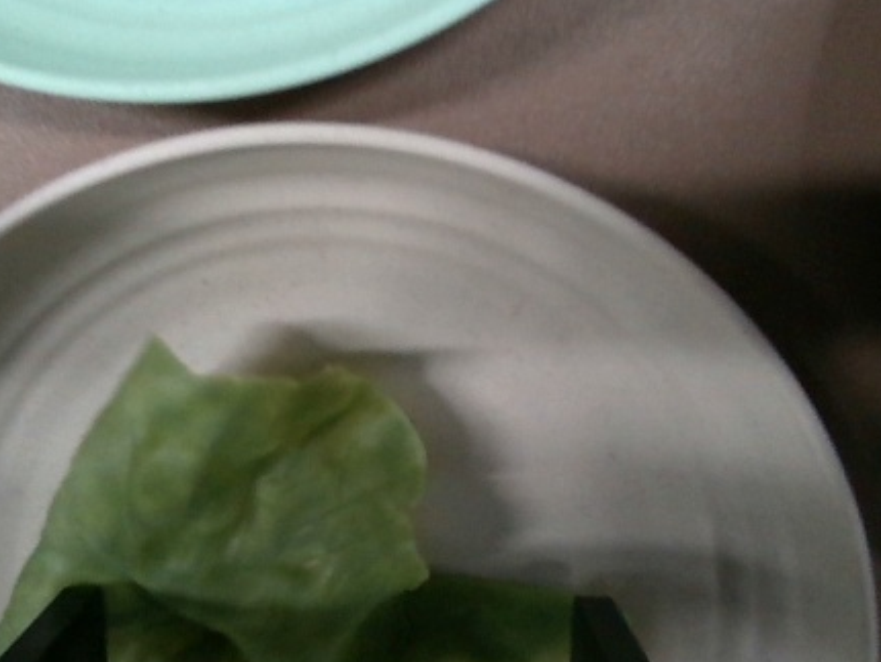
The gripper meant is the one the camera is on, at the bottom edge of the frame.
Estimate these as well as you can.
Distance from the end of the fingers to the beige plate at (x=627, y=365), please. about 0.081 m
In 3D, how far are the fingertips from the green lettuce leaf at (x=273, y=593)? about 0.039 m
